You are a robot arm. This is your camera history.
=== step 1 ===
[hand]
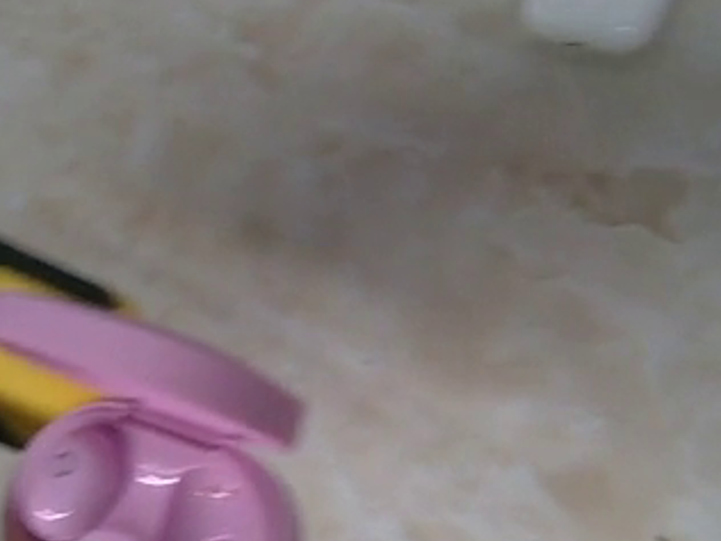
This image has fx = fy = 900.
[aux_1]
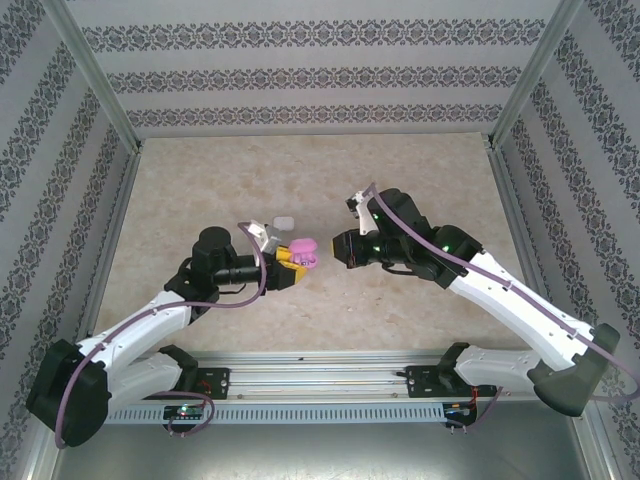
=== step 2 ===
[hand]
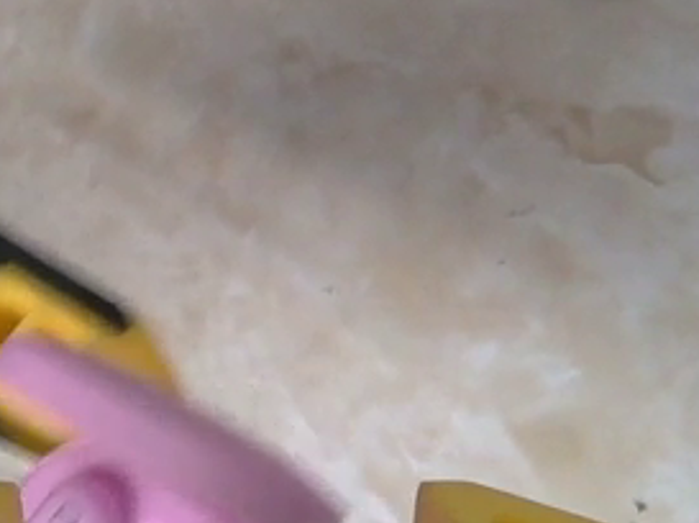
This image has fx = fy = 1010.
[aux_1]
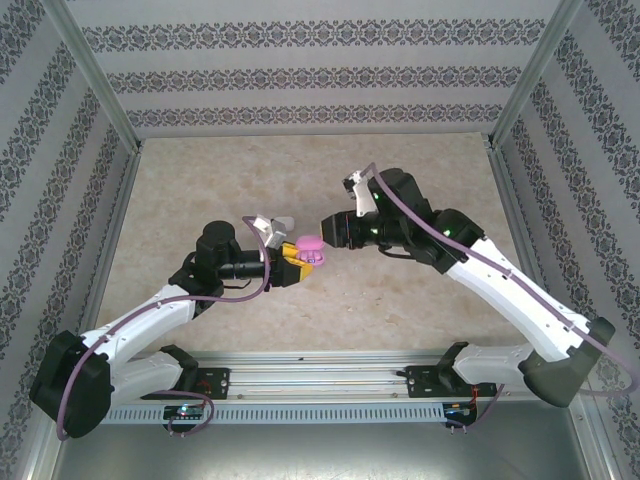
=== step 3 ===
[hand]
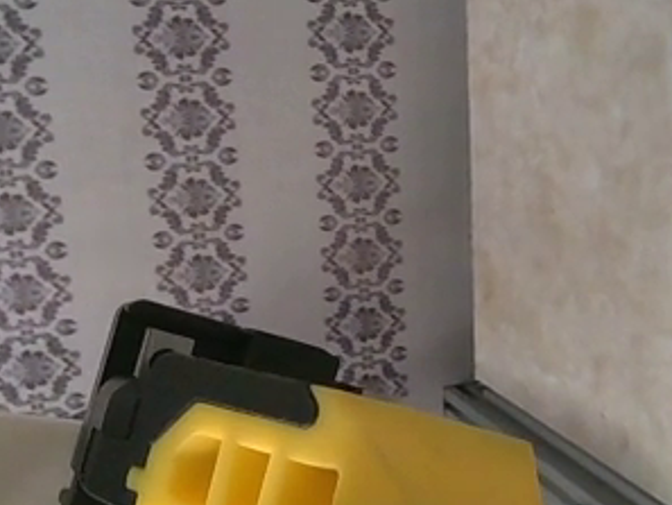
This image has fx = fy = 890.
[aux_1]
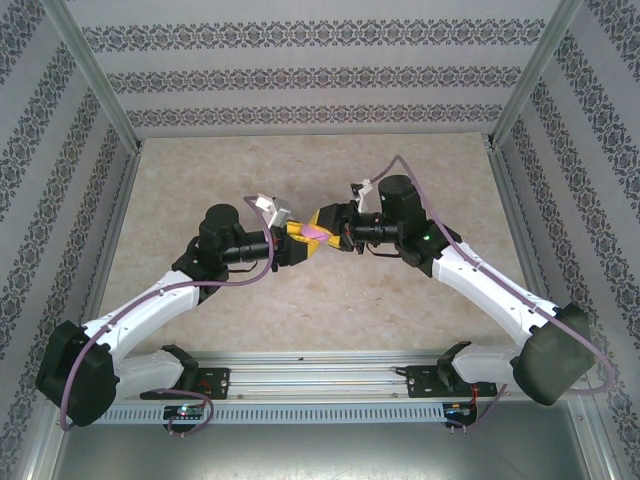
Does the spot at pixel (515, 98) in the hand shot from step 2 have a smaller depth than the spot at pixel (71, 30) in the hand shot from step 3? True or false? true
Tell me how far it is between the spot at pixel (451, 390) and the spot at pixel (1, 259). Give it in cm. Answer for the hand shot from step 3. approximately 38.3 centimeters
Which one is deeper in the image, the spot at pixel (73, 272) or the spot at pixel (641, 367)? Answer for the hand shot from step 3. the spot at pixel (73, 272)
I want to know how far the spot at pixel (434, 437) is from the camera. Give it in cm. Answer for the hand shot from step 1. approximately 36.7 centimeters
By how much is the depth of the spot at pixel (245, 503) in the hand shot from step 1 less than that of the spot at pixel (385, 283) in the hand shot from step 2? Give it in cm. 26.6 centimeters
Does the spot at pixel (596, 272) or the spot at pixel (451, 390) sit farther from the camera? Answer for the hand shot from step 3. the spot at pixel (451, 390)
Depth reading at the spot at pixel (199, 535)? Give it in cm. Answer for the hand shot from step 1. approximately 15.1 centimeters
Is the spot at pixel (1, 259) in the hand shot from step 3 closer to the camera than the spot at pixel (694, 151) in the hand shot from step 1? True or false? false
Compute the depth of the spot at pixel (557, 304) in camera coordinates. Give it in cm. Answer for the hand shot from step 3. approximately 57.7 centimeters
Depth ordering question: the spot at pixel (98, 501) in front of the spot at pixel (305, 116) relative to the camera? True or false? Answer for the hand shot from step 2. true
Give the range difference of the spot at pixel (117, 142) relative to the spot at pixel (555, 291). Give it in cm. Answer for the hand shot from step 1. approximately 14.5 centimeters
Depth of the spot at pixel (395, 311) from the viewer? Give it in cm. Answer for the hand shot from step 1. approximately 39.3 centimeters
